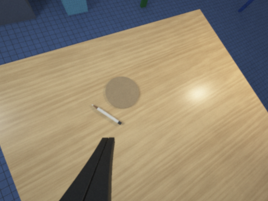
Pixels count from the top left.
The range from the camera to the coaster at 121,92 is 35.9 centimeters.
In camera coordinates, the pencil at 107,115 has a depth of 33.1 centimeters.
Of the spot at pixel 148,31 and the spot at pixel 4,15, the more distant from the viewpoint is the spot at pixel 4,15.
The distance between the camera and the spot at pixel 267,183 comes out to 37.7 centimeters.
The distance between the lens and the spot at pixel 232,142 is 39.1 centimeters.
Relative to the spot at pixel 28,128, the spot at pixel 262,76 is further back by 147.2 centimeters.
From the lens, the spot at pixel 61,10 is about 141.0 centimeters away.
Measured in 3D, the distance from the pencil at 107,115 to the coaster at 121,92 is 7.8 centimeters.
